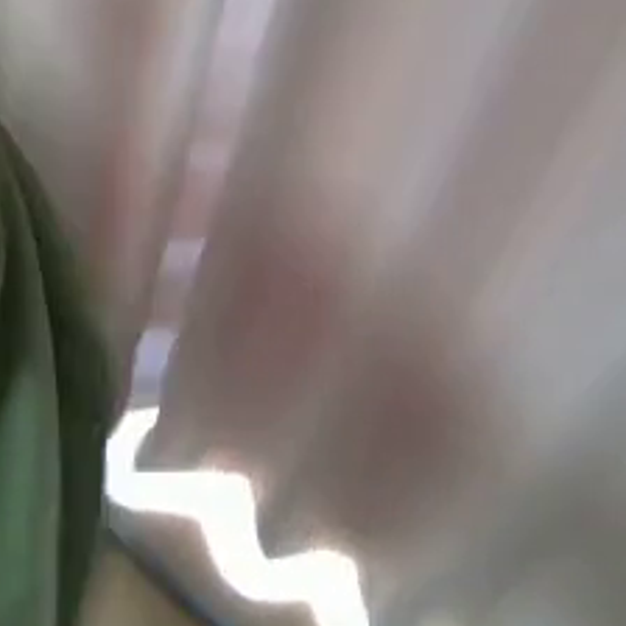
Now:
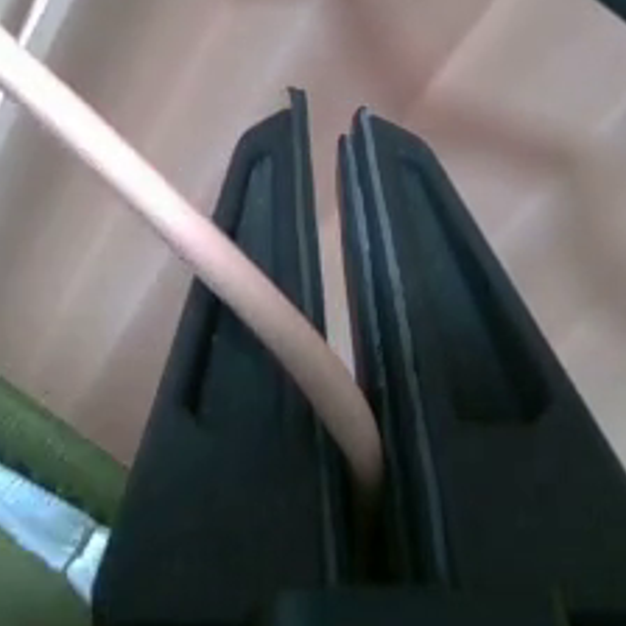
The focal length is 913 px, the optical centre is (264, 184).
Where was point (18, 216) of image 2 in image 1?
[264, 142]
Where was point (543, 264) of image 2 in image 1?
out of view
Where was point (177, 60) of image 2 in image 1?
out of view
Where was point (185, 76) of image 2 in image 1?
out of view
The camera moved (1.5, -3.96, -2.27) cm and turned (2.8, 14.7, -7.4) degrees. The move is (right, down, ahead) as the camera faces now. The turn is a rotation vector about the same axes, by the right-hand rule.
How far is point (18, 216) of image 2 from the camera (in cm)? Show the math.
Same point in image 1: (264, 142)
Lens distortion: small
Without the rotation = (264, 142) rotated by (-2.8, -14.7, 7.4) degrees = (28, 171)
Shift in y = 171 − 216 = -45 px
Pixels from centre = 171 − 184 = -13 px
Depth = (focal length × move down − pixels from centre × move ahead) / shift = (913 × (-3.96) − (-13) × (-2.27)) / (-45) = (-3615.48 − 29.51) / (-45) = -3644.99 / (-45) = 81.0 cm
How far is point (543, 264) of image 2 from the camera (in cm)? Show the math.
Same point in image 1: out of view, so can't triangulate
Estimated depth ≈ 64.9 cm
